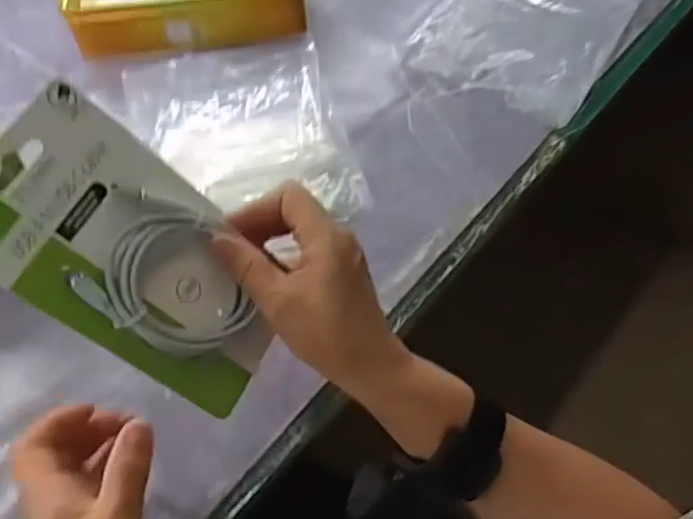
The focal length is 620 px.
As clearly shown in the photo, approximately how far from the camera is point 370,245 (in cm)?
52.8

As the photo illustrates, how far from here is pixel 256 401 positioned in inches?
18.15

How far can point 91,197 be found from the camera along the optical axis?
321mm

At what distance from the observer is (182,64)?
65.7 centimetres

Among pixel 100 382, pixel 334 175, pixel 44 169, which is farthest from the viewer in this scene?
pixel 334 175

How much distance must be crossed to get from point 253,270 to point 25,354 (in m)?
0.26

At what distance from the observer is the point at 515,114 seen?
610 millimetres

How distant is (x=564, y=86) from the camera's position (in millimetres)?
625

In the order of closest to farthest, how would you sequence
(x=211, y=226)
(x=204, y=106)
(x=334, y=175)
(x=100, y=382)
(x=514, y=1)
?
(x=211, y=226)
(x=100, y=382)
(x=334, y=175)
(x=204, y=106)
(x=514, y=1)

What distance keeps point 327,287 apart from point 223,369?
0.09m

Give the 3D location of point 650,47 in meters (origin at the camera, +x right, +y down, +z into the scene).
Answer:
(0.327, -0.228, 0.668)

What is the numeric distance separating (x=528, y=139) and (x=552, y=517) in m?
0.37

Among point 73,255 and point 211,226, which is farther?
point 211,226

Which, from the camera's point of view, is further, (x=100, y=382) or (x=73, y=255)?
(x=100, y=382)

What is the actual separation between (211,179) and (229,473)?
0.26 meters

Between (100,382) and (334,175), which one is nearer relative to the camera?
(100,382)

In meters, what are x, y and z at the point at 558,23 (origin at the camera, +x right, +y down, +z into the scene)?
(0.233, -0.259, 0.685)

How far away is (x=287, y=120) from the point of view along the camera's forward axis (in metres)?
0.59

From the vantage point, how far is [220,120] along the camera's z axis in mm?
606

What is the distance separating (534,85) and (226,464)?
46.1 cm

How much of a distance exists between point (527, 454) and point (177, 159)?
0.40 metres

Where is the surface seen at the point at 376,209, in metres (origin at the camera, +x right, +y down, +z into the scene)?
(0.026, -0.043, 0.540)

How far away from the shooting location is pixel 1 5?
0.72 m
